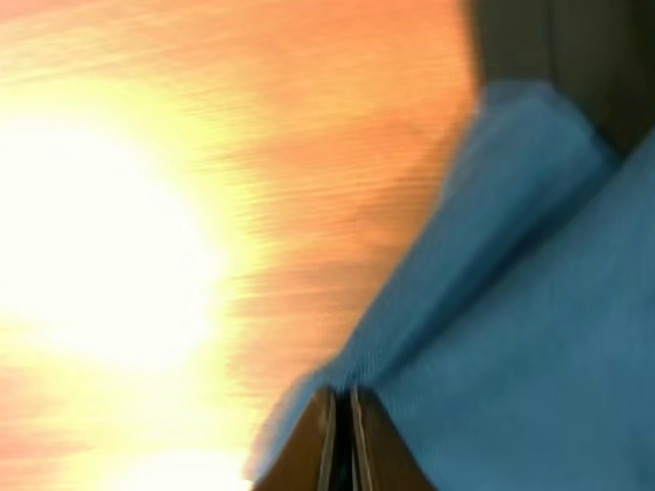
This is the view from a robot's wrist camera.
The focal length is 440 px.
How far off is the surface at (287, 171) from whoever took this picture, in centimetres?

19.8 cm.

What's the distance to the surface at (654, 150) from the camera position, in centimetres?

16.2 cm.

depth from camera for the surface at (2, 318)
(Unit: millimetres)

223 mm.

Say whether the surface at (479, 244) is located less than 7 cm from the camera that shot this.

No.

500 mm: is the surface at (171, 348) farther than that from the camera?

No.

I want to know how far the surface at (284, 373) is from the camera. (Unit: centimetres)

19.6 cm.

